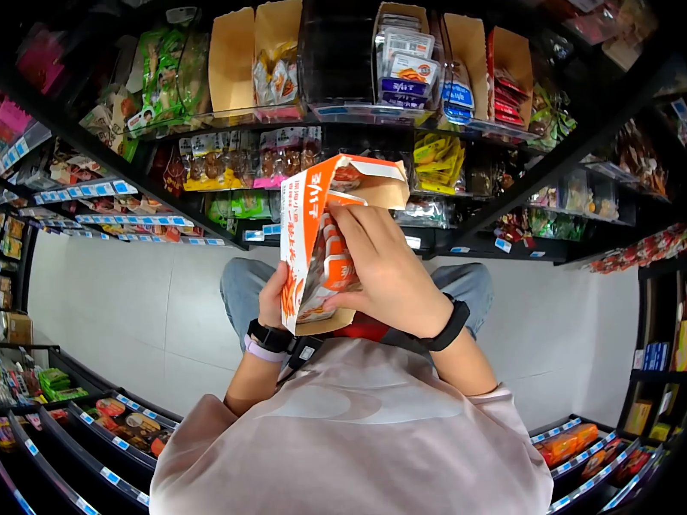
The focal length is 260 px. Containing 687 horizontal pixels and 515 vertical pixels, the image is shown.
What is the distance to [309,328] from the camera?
1.051ft

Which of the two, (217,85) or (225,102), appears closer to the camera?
(217,85)

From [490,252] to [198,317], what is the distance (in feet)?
4.921

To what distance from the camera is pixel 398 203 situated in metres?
0.267

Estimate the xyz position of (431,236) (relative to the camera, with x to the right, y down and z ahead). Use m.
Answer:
(0.345, -0.079, 0.987)

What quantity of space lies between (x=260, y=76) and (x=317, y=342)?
42.3 cm

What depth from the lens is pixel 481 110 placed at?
35.3 cm

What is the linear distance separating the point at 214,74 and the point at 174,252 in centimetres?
96.9

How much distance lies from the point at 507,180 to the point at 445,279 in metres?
0.326

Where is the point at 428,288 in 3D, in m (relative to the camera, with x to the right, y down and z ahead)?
(0.081, 0.030, 0.241)

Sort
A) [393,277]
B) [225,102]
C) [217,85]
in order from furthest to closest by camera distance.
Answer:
[225,102], [217,85], [393,277]

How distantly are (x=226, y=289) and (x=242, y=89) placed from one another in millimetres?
454

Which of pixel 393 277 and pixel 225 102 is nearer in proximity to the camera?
pixel 393 277

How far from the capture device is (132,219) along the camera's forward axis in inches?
27.34

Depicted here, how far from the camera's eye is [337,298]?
27.4cm

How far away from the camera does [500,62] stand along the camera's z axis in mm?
342

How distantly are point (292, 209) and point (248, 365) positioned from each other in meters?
0.225

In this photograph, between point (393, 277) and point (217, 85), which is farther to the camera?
point (217, 85)

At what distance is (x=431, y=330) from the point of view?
0.237 metres

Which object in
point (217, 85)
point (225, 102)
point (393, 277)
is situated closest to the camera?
point (393, 277)

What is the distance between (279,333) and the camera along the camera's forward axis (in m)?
0.343

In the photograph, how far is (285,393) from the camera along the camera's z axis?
24.2 cm

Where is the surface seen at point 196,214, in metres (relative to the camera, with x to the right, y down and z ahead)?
(-0.441, -0.128, 0.698)
